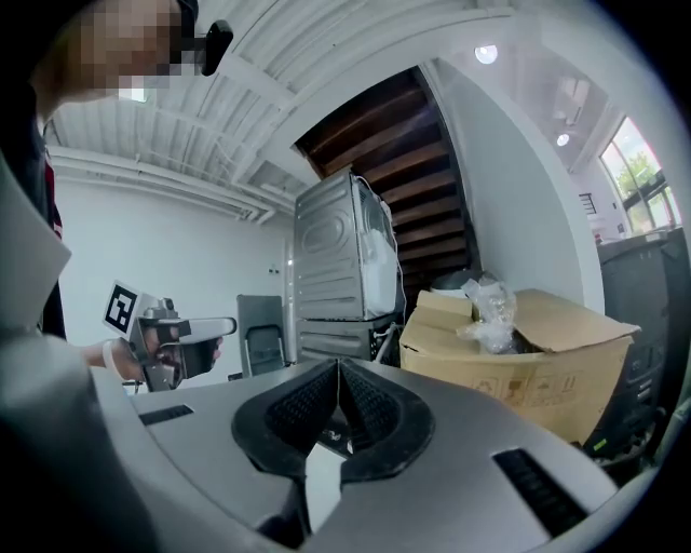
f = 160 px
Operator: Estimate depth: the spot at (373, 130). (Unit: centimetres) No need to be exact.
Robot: approx. 120 cm
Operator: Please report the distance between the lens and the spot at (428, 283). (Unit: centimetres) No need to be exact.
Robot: approx. 213 cm
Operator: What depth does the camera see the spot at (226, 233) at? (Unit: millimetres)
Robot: approx. 2030 mm
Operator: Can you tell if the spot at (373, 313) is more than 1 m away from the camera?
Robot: no
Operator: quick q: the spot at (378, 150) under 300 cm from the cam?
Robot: yes
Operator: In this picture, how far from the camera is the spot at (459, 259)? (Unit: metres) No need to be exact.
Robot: approx. 1.89 m
